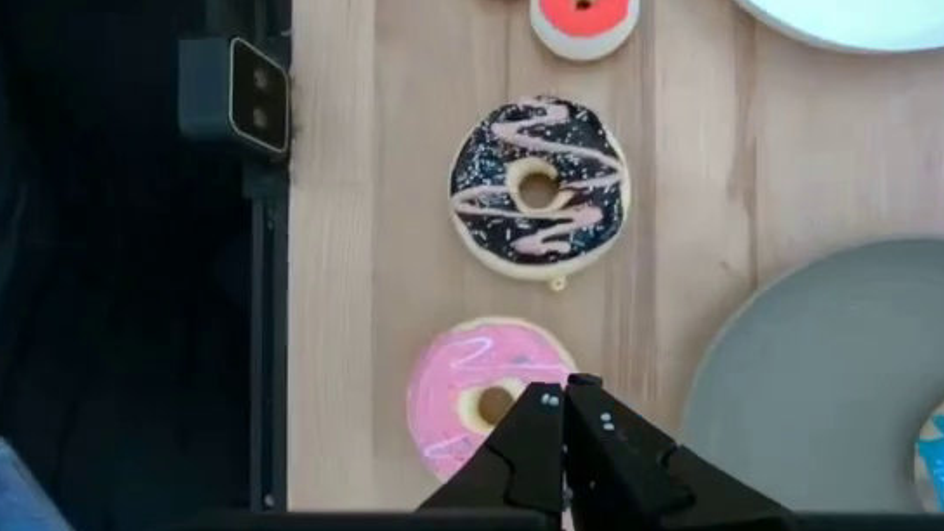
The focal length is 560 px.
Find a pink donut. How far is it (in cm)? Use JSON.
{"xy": [497, 351], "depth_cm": 24.7}
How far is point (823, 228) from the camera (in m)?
0.262
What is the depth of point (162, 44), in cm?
48.5
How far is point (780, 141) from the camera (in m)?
0.264
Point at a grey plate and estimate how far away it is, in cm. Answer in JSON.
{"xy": [910, 316], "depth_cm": 25.2}
